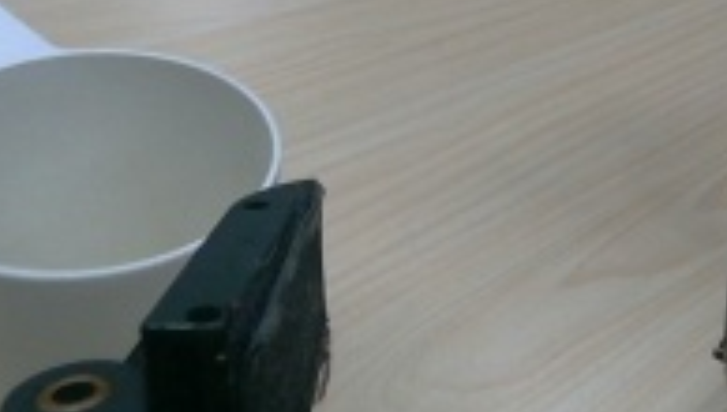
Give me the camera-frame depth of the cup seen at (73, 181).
0.216m.

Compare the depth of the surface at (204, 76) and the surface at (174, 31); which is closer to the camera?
The surface at (204, 76).

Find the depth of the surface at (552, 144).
0.354m.

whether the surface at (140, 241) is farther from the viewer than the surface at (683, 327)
No.

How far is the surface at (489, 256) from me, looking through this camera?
0.297m.

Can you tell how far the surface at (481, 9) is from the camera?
0.452m.

